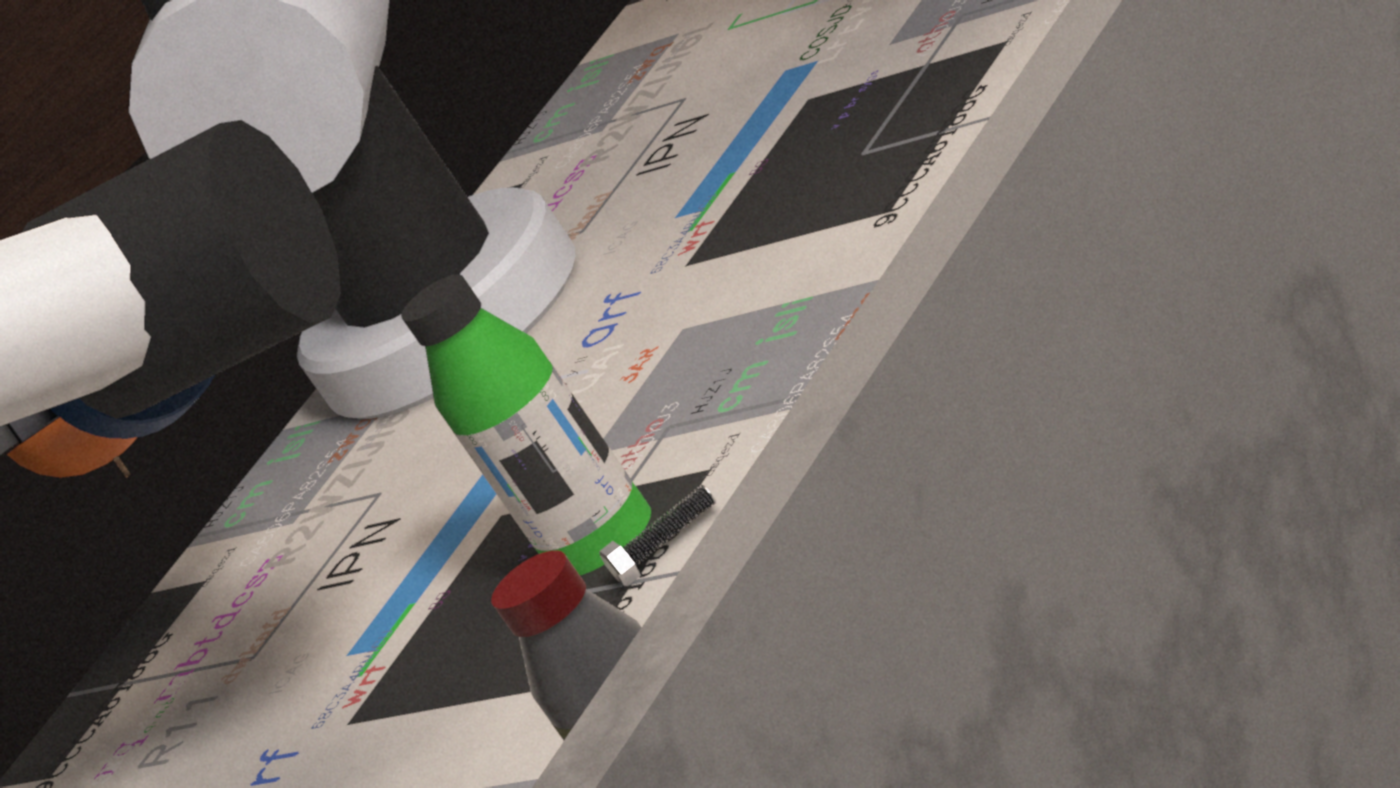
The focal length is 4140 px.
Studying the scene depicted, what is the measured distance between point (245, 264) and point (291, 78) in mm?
375

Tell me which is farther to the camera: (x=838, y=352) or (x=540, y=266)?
(x=540, y=266)

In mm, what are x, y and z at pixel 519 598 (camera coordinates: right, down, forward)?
(-61, 69, 1399)

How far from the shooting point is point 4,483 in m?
4.49

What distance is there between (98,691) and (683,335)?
31.2 cm

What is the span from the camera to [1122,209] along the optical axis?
992 mm

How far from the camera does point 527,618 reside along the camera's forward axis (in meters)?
1.40

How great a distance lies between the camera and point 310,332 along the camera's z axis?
2001 millimetres

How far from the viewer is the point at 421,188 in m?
1.94

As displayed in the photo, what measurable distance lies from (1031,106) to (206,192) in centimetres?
59.5

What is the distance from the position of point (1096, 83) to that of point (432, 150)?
0.99m

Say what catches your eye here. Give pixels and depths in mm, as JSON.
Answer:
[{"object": "bottle", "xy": [524, 427], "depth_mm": 1660}]

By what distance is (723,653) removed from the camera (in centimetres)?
85.7

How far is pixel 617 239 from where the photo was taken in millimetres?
1980

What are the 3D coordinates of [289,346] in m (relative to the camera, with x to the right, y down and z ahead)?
(-0.431, -0.050, 4.345)

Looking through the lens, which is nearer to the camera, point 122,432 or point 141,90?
point 122,432

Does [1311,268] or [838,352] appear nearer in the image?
[838,352]

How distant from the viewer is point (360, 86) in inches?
74.00
